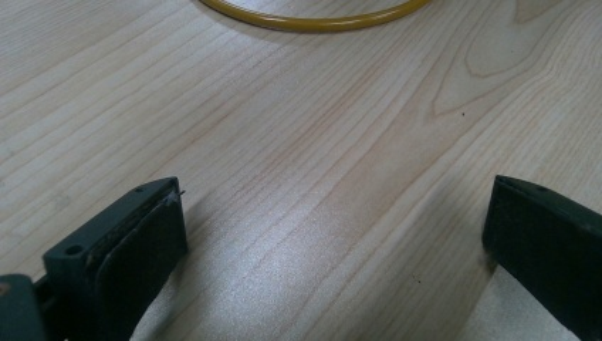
nearer the camera, pixel 307,40 or pixel 551,280:
pixel 551,280
pixel 172,154 distance from pixel 543,239:
11 cm
pixel 128,103 ↔ pixel 564,193 distance:
17 cm
pixel 564,193 range from camera:
11 cm
nearer item, pixel 304,81 vs pixel 543,239:
pixel 543,239
camera depth of pixel 128,103:
12 cm
